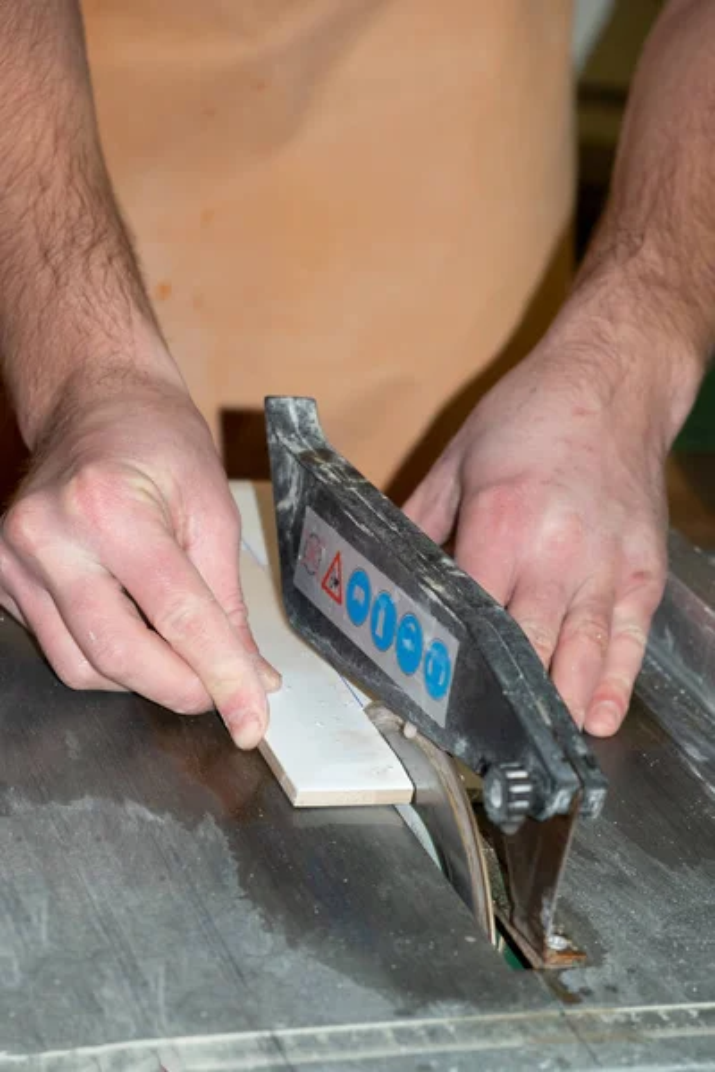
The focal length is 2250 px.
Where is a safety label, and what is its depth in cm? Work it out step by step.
Pixel: (378, 615)
Edges: (302, 527), (447, 704)
Apparent size = √((447 − 302)² + (704 − 527)²) = 229 px
Actual size ≈ 9.5 cm
Distance = focal length × actual size ÷ apparent size = 2250 × 9.5 ÷ 229 = 93.3 cm
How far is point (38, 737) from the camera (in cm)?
93.9
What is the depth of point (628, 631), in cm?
103.9
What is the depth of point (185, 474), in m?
0.985
